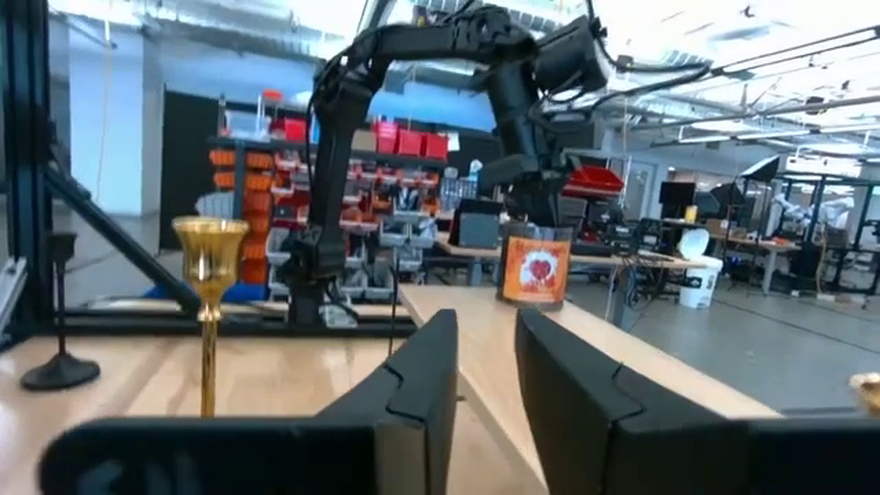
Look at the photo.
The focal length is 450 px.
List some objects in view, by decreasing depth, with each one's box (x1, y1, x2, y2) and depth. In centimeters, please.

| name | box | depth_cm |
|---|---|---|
| black computer monitor | [659, 182, 696, 206] | 472.2 |
| orange storage bin | [209, 150, 235, 166] | 261.7 |
| orange storage bin | [246, 151, 274, 169] | 257.9 |
| orange storage bin | [239, 260, 267, 283] | 249.9 |
| orange storage bin | [246, 216, 271, 236] | 249.4 |
| orange storage bin | [242, 191, 272, 213] | 249.3 |
| red storage bin | [424, 133, 448, 161] | 245.2 |
| red storage bin | [396, 129, 424, 157] | 236.5 |
| gold candle holder | [173, 217, 249, 418] | 20.3 |

